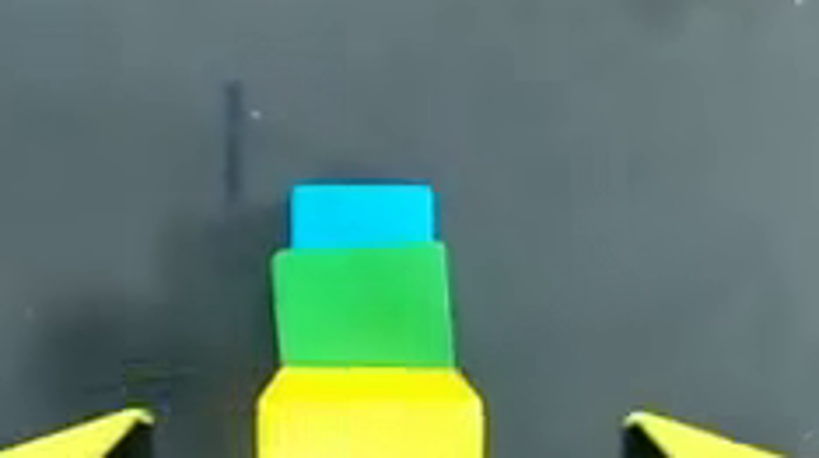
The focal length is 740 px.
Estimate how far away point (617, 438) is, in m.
0.180
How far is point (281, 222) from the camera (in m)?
0.185
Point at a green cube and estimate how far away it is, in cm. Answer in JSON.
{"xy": [355, 309], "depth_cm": 12.4}
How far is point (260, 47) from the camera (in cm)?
19.1
